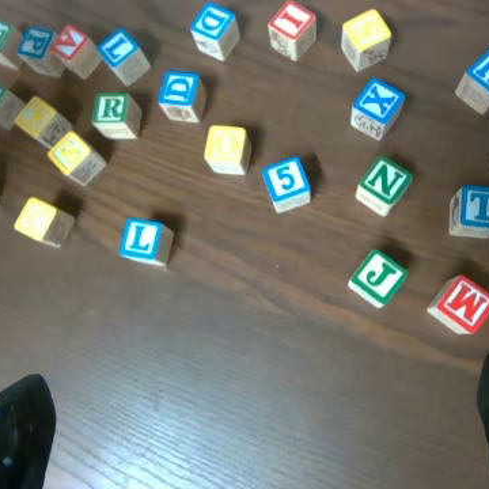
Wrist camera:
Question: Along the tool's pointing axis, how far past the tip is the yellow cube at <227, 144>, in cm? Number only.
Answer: 28.2

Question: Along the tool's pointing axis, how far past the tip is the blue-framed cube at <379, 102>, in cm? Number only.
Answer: 28.4

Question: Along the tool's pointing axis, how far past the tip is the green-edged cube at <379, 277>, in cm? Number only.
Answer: 20.4

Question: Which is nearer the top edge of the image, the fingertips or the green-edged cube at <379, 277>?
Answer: the green-edged cube at <379, 277>

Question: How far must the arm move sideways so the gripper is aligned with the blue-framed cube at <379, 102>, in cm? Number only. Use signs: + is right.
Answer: +9.7

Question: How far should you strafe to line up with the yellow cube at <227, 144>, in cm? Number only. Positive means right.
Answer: -2.2

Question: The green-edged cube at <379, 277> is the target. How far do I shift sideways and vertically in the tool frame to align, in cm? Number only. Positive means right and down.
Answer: +8.9, +8.2

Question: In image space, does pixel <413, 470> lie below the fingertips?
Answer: yes

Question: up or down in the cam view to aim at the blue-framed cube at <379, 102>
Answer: up

